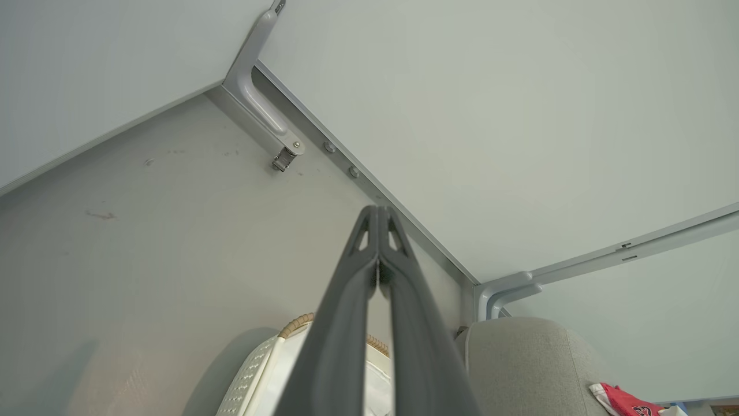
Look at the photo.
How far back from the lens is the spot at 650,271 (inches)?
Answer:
That's 28.8 in.
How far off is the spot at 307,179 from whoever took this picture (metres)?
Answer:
Around 0.704 m.
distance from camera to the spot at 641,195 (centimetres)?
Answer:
It's about 61.5 cm away.
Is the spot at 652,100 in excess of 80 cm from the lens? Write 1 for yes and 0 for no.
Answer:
0
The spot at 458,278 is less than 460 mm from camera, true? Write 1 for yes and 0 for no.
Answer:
0
